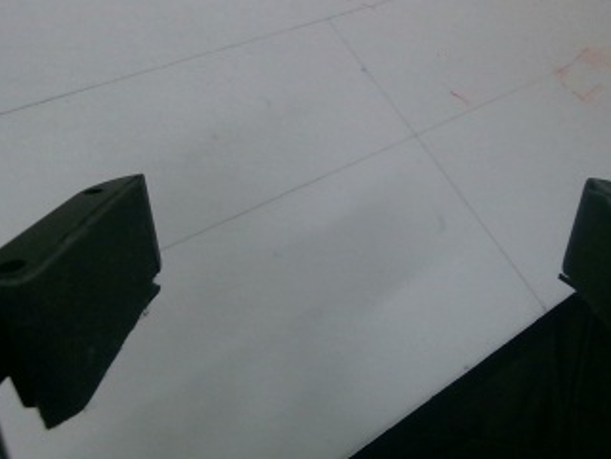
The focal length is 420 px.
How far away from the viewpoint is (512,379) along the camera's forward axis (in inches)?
6.66

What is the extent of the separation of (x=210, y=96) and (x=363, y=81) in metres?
0.08

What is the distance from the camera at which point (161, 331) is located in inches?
6.45

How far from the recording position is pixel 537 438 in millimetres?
161

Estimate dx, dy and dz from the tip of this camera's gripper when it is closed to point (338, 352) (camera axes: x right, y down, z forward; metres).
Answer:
(0.001, 0.054, 0.060)

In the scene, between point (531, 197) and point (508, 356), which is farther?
point (531, 197)

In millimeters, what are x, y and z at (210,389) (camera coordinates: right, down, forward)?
(-35, 60, 157)

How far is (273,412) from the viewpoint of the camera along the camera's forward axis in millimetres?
156

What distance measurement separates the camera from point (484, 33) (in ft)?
0.84

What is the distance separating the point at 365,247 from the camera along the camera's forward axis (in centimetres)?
18.8

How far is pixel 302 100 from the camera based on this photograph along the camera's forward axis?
0.717 feet

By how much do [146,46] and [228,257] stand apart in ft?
0.41

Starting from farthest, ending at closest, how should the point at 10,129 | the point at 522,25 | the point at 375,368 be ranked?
the point at 522,25 → the point at 10,129 → the point at 375,368

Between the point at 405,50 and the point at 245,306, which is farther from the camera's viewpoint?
the point at 405,50

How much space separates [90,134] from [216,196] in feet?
0.21

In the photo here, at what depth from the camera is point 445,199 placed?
0.666ft

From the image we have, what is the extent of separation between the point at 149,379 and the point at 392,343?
0.312ft

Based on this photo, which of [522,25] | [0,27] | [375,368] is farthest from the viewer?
[522,25]

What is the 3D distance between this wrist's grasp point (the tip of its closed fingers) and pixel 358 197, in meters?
0.09

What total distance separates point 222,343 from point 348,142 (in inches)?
4.48

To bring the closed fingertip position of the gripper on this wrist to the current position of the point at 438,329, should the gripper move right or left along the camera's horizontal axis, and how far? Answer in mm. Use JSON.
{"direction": "right", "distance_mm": 45}

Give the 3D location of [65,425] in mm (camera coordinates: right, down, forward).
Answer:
(-82, 67, 148)

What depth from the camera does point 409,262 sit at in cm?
18.7

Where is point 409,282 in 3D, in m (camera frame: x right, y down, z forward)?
(0.047, 0.024, 0.183)

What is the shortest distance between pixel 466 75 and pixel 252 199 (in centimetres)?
15.1

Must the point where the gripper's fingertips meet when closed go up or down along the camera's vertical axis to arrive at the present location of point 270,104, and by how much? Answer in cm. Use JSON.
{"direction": "up", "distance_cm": 6.0}

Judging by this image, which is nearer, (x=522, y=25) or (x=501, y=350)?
(x=501, y=350)
